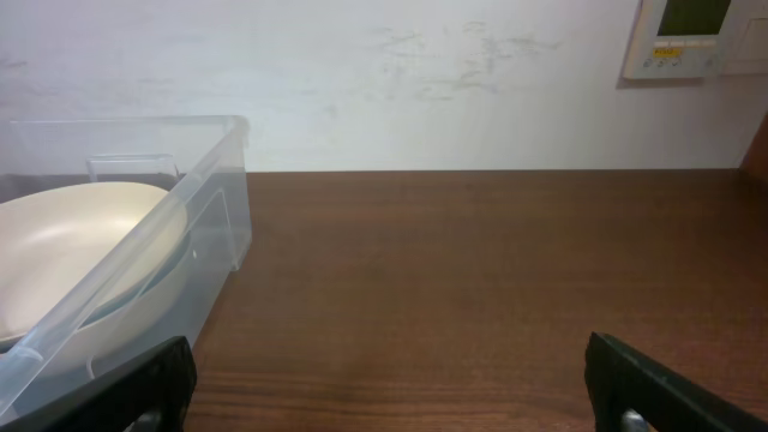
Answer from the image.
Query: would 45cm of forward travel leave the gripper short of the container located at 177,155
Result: No.
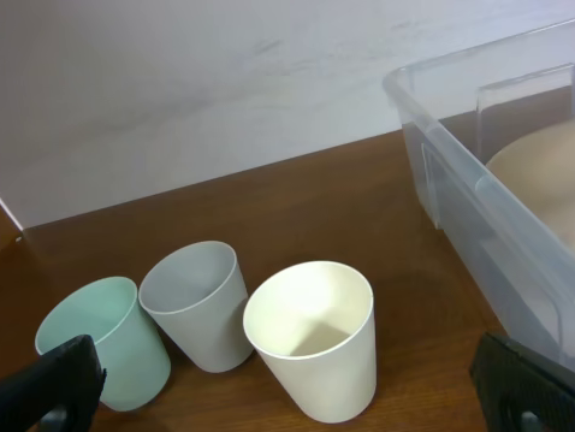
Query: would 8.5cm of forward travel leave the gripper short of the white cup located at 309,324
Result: Yes.
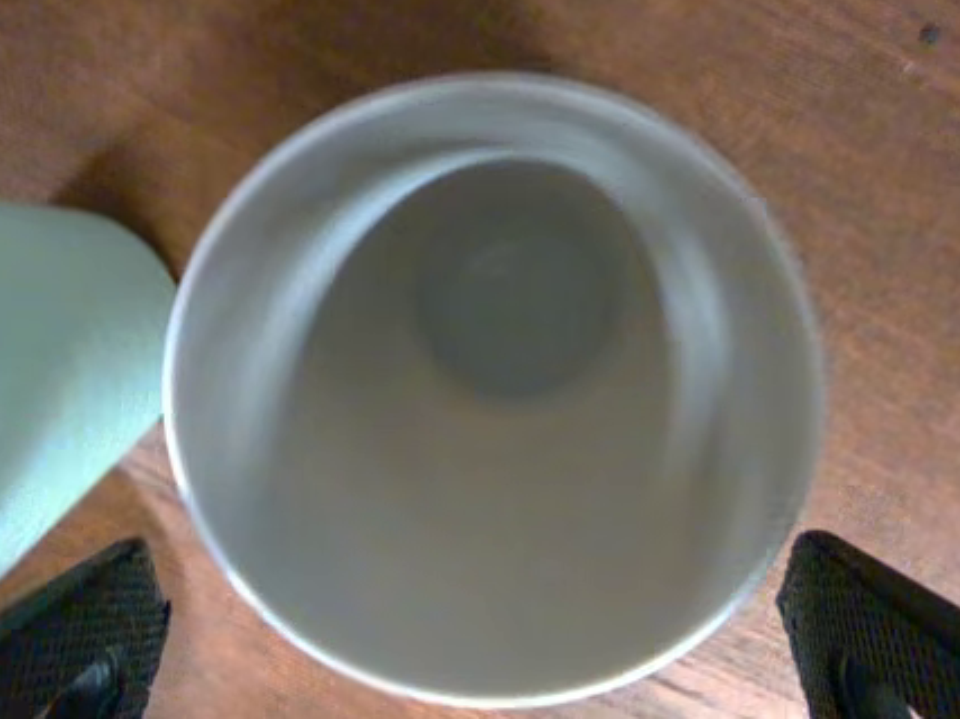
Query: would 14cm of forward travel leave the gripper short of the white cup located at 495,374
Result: No.
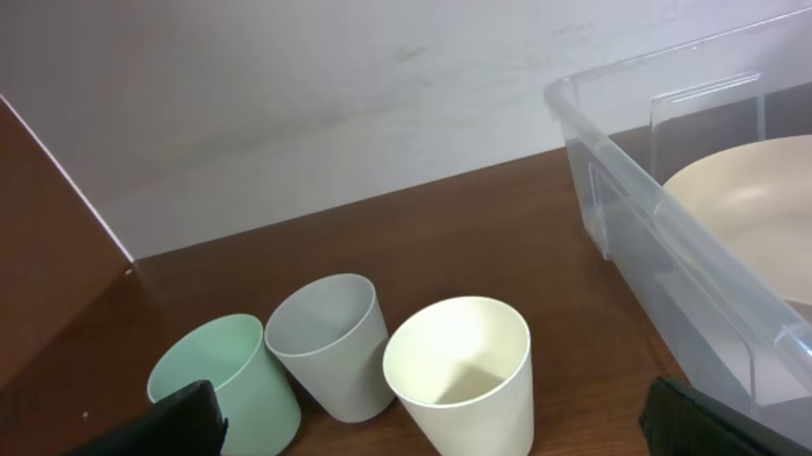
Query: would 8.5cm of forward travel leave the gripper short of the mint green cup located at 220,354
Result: Yes.
